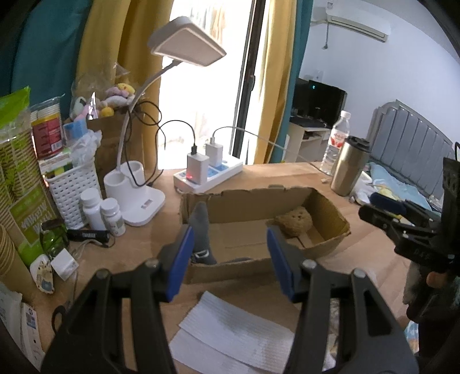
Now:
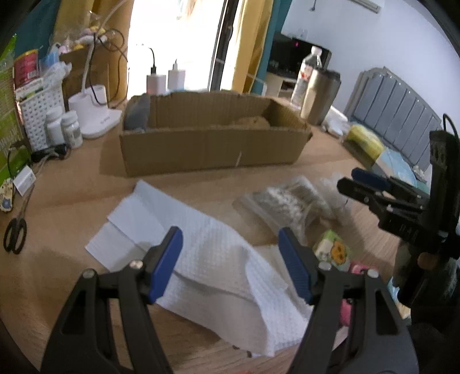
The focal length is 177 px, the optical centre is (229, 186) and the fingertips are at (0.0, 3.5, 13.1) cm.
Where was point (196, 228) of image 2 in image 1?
[261, 332]
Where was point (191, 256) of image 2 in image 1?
[259, 353]
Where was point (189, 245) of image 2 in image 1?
[256, 345]
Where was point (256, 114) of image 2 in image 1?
[298, 205]
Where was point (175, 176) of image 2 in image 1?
[234, 282]
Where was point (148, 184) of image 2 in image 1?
[212, 294]
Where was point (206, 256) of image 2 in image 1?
[273, 354]
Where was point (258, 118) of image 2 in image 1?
[301, 212]
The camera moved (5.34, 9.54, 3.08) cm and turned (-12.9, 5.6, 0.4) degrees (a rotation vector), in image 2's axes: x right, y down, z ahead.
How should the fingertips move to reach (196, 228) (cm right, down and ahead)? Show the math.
Same point in image 1: (261, 332)
Lens distortion: too large to triangulate
Depth by eye ≈ 16.4 cm
Right of the camera = (x - centre x) × depth / focal length = (196 - 229) × 16.4 / 177 = -3.1 cm
Down from the camera = (y - centre y) × depth / focal length = (228 - 186) × 16.4 / 177 = 3.9 cm
From the fingertips = (right, down, depth) - fingertips = (-3.1, 3.9, 16.4) - (0.0, 3.5, 13.1) = (-3.1, 0.4, 3.3) cm
Between the fingers? no
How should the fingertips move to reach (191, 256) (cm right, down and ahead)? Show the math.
Same point in image 1: (259, 353)
Lens distortion: too large to triangulate
Depth by eye ≈ 14.1 cm
Right of the camera ≈ -3.2 cm
Down from the camera ≈ 6.0 cm
From the fingertips = (right, down, depth) - fingertips = (-3.2, 6.0, 14.1) - (0.0, 3.5, 13.1) = (-3.2, 2.5, 1.0) cm
Between the fingers? no
